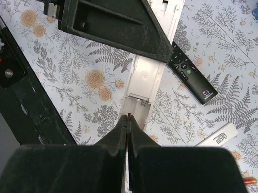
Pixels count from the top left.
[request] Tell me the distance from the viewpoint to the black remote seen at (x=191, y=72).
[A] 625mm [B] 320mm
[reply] [B] 320mm
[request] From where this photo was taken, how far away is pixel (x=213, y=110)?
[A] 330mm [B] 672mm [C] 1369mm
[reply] [A] 330mm
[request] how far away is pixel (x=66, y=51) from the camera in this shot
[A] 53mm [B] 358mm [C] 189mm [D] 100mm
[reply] [B] 358mm
